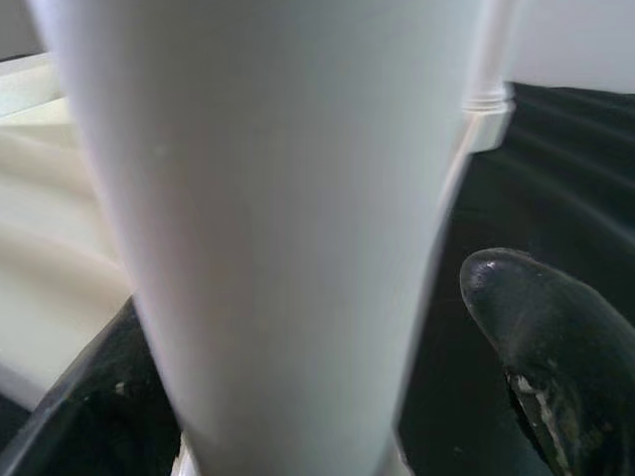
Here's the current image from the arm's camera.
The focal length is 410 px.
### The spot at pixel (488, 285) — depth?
85 millimeters.

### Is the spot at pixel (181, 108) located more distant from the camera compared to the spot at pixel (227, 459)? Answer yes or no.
No.

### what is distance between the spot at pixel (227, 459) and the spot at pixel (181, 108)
53 millimeters.

